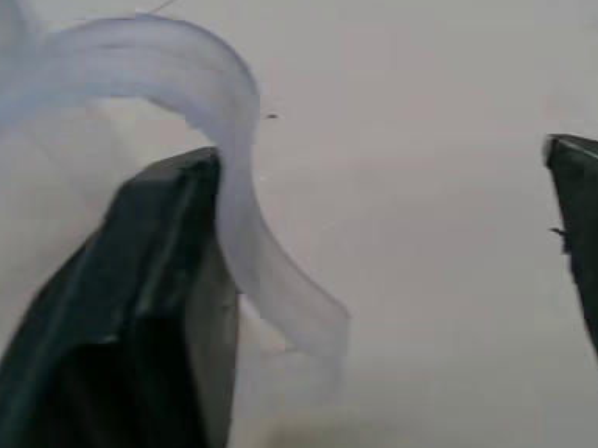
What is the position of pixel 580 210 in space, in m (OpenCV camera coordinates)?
(0.040, -0.002, 0.085)

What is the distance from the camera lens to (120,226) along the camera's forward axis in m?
0.068

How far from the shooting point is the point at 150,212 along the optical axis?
0.069 metres

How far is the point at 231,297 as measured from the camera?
7.8 centimetres

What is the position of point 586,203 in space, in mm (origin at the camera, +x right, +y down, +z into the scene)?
(40, -3, 82)

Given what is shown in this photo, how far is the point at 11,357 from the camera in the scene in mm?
59

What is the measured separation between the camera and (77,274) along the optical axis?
64mm

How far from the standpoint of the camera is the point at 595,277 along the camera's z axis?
80 millimetres

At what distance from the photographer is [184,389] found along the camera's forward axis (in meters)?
0.063

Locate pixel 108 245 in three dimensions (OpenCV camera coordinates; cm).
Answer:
(-2.0, 0.2, 6.6)

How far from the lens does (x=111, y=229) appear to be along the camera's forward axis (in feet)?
0.224

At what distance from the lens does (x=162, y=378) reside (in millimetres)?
62
